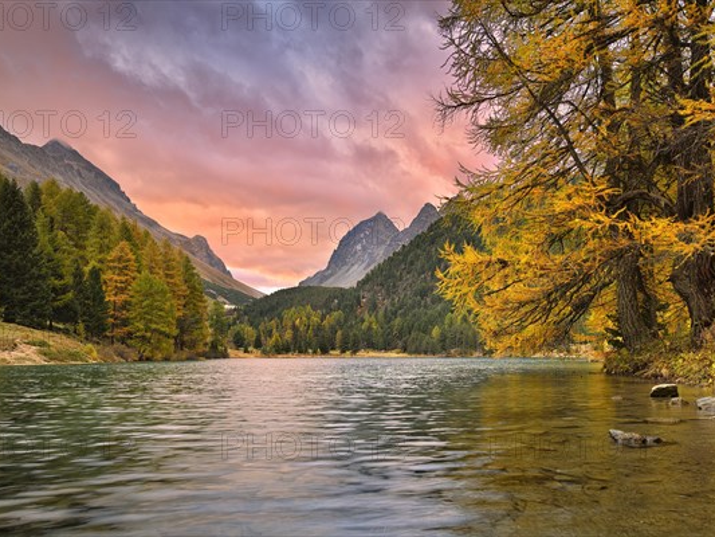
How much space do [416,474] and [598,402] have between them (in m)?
10.3

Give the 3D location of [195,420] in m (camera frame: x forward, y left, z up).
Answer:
(14.78, 3.78, -3.55)

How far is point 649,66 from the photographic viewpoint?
20.2m

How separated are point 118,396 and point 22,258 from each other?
55735mm

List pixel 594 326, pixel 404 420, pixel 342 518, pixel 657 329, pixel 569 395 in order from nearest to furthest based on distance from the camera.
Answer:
pixel 342 518 → pixel 404 420 → pixel 569 395 → pixel 657 329 → pixel 594 326

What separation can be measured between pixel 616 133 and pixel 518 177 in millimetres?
3387

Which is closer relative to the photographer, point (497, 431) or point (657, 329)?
point (497, 431)

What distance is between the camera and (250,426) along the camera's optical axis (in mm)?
13710

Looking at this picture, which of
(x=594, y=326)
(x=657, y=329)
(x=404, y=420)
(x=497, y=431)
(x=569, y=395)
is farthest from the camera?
(x=594, y=326)

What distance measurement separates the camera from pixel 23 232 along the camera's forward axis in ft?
233

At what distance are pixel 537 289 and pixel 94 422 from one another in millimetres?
13853

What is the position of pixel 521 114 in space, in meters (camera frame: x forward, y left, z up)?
(22.42, -5.76, 5.40)

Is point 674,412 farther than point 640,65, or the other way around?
point 640,65

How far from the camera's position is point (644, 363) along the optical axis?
2529 cm

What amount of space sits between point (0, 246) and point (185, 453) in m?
70.2

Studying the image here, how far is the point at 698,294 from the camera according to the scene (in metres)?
20.1

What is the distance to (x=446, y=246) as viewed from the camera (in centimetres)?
2121

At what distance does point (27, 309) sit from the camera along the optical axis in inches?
2669

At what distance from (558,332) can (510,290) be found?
4368mm

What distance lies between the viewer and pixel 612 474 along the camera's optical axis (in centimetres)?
735

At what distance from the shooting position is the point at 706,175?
62.6 ft

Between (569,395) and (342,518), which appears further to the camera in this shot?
(569,395)

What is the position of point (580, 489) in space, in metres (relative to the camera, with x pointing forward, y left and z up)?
(6.66, -2.33, -2.31)
